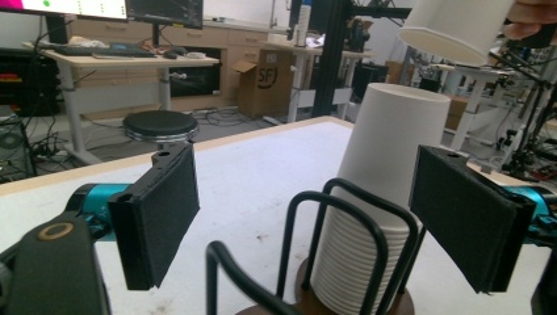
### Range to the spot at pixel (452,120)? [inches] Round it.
approximately 125 in

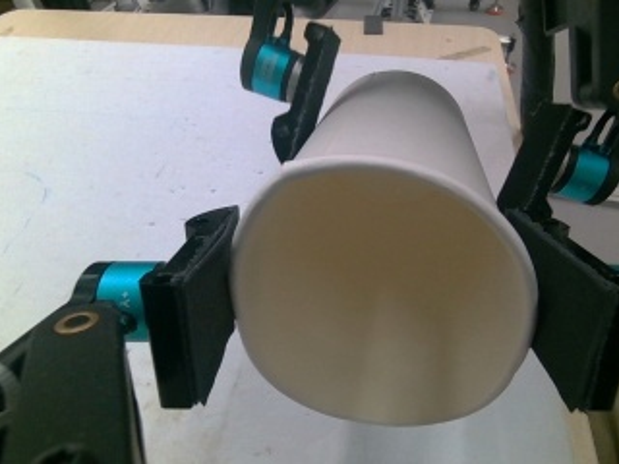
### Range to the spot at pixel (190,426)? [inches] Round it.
approximately 7 in

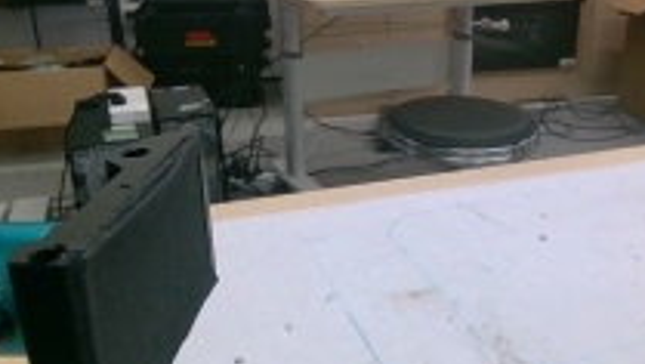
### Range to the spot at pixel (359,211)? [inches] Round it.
approximately 19 in

